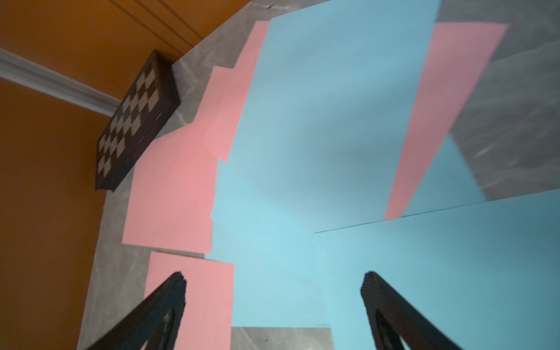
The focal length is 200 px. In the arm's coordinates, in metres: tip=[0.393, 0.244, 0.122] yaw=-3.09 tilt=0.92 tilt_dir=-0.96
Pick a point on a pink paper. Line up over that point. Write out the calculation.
Pink paper: at (463, 44)
Spot straight below the gripper: (342, 259)
Error right in the picture ≈ 0.114 m
Error up in the picture ≈ 0.162 m
Picture right, in the arm's axes = (cos(yaw), sin(yaw)) = (cos(-3.09), sin(-3.09)) = (-0.999, -0.052)
Picture up, in the arm's axes = (-sin(yaw), cos(yaw)) = (0.052, -0.999)
Move = error right · picture right + error up · picture up = 0.114 · (-0.999, -0.052) + 0.162 · (0.052, -0.999) = (-0.105, -0.168) m
Target = tip + move = (0.393, 0.244) + (-0.105, -0.168) = (0.288, 0.076) m
Length of the move = √((-0.105)² + (-0.168)²) = 0.198 m
Already lined up (within 0.02 m)? 0.198 ≥ 0.02, so no
